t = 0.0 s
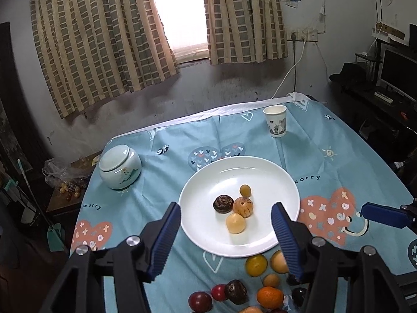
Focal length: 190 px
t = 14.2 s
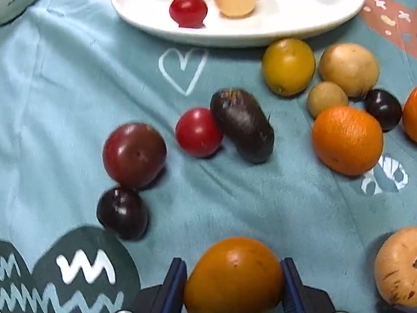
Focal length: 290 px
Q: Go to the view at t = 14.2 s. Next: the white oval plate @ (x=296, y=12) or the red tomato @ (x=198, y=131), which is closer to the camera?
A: the red tomato
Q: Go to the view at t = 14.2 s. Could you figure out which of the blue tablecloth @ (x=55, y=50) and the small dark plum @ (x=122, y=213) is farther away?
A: the blue tablecloth
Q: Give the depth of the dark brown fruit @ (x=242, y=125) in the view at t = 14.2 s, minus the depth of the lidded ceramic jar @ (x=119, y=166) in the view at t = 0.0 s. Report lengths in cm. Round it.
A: -30 centimeters
